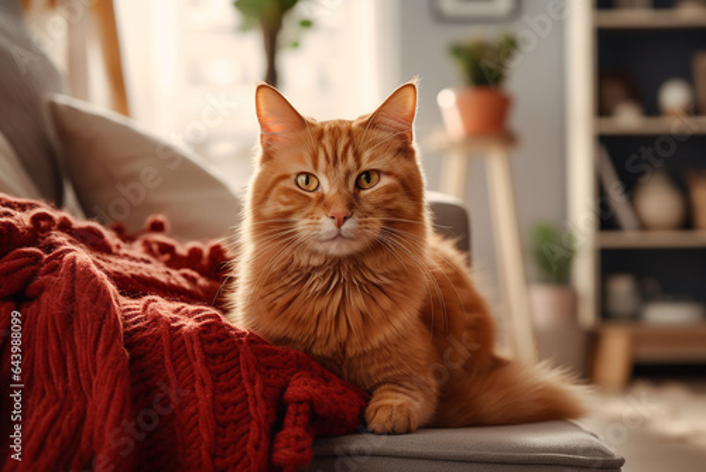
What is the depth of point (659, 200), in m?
3.10
